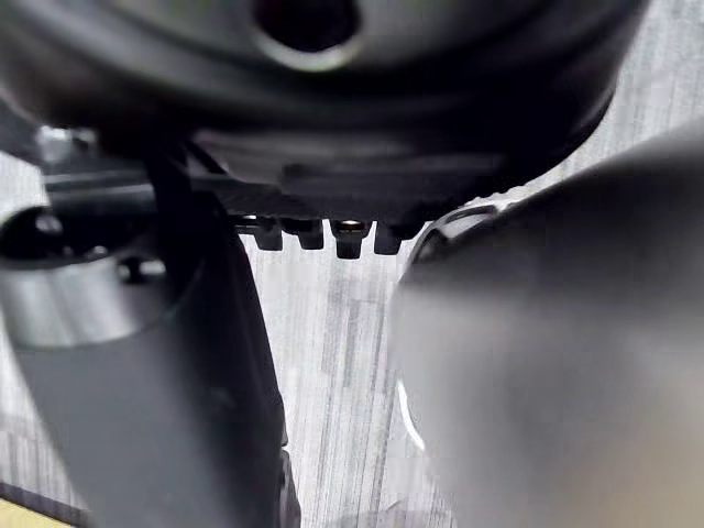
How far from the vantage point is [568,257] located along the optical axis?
0.231 feet

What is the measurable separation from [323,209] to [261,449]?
5.1 centimetres

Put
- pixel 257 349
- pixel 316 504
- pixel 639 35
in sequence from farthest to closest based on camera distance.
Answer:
pixel 316 504 > pixel 639 35 > pixel 257 349

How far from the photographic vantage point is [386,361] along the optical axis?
2.352 ft

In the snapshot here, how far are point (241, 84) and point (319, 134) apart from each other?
0.041 ft

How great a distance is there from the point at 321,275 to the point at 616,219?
667mm

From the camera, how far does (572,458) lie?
6.1 centimetres

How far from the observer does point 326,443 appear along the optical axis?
77.1cm

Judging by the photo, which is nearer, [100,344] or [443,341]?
[100,344]

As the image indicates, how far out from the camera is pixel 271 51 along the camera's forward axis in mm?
40

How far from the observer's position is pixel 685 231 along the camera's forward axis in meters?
0.054

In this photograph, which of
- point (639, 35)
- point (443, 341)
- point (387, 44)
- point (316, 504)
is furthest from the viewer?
point (316, 504)

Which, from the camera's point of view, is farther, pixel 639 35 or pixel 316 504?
pixel 316 504

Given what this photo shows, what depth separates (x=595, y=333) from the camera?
6.1 cm

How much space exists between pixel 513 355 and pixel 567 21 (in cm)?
6.2

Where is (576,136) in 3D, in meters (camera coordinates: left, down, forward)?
(-0.040, -0.024, 0.061)

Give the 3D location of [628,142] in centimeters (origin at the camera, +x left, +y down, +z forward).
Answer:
(-46.1, -21.6, 56.1)

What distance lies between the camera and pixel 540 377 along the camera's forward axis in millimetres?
69

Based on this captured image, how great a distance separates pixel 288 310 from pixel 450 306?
2.212ft

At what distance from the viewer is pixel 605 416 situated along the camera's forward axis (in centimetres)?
5.8

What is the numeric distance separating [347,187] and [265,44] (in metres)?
0.027

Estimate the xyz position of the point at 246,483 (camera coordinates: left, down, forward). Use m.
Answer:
(0.021, 0.040, 0.062)

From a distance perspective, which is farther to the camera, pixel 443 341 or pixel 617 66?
pixel 443 341
